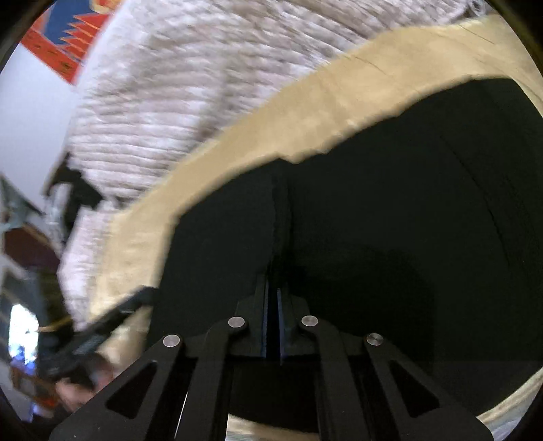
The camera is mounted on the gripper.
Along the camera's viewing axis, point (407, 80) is 14.4 cm out.
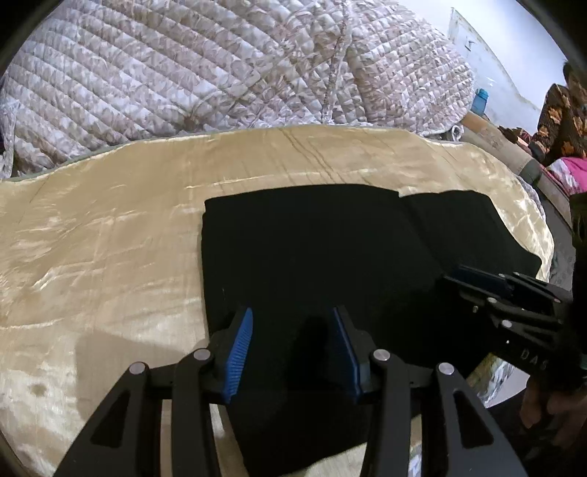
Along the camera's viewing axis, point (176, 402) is 5.1 cm out.
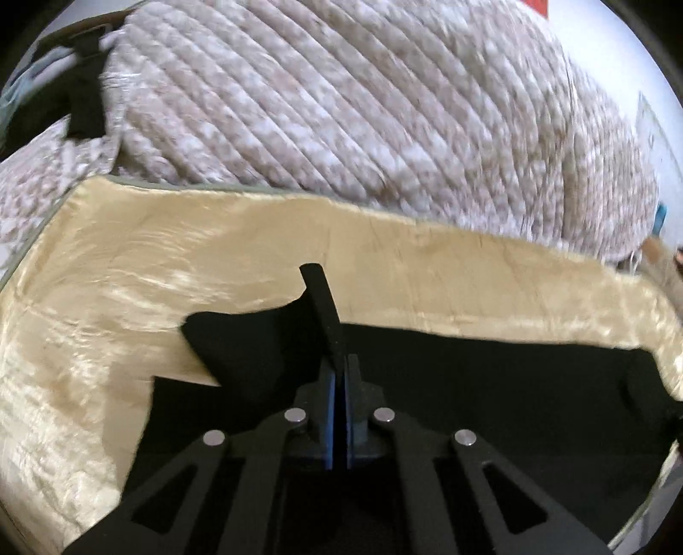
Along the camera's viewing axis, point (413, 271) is 25.8 cm out.
